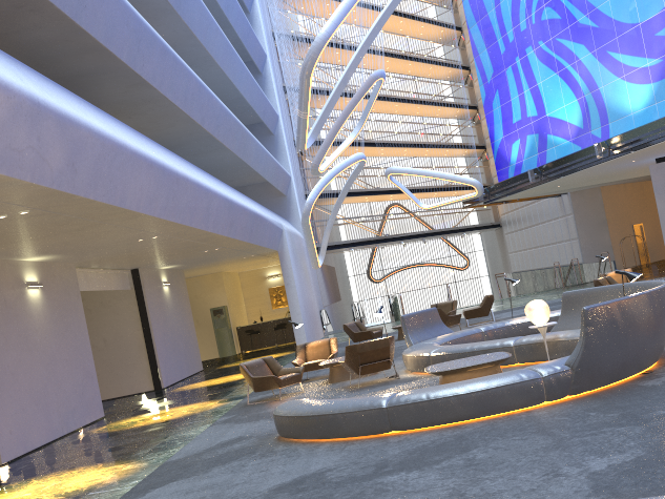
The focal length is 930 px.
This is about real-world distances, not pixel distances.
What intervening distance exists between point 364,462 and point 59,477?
5.41 m

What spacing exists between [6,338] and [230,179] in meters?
20.0

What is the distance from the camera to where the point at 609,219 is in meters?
45.1

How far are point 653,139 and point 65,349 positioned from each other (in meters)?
17.1

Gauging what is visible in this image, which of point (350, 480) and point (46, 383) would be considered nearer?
point (350, 480)

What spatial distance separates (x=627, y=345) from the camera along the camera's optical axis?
10421 millimetres

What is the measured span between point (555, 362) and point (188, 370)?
20.6m

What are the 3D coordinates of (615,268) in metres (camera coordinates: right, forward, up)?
(11.93, 38.60, -0.79)

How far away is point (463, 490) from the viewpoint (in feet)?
23.2

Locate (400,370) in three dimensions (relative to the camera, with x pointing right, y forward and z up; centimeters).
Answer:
(129, 1751, -229)

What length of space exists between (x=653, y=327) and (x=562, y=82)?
24.7 m

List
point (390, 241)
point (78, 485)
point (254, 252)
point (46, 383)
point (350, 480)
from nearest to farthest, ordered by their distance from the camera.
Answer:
point (350, 480), point (78, 485), point (46, 383), point (254, 252), point (390, 241)

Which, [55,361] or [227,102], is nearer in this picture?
[55,361]

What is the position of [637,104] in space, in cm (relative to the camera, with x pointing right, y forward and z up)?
(985, 2962, 469)

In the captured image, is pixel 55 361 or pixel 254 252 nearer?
pixel 55 361

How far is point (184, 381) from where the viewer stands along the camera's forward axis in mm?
27491

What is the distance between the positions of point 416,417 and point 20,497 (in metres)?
5.07

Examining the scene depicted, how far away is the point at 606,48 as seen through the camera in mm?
30776

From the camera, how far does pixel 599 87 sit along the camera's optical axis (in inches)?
1244

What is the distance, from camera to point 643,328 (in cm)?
1059

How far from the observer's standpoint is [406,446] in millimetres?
9414

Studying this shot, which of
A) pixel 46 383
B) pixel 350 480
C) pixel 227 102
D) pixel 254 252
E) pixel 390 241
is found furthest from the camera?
pixel 390 241

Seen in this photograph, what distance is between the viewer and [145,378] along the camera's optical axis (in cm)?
2627
